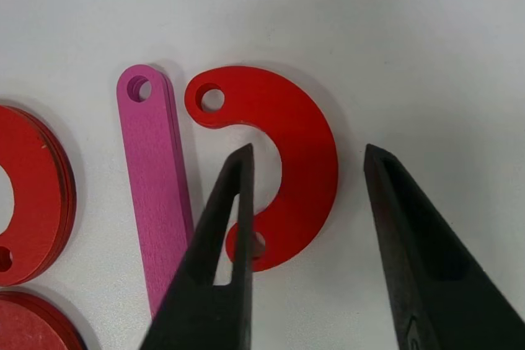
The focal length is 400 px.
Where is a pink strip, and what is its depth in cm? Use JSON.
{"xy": [149, 116], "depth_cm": 13.5}
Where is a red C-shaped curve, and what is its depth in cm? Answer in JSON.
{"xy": [267, 104], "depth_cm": 12.9}
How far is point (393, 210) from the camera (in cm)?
8.9
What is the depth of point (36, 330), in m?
0.144
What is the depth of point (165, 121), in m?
0.134
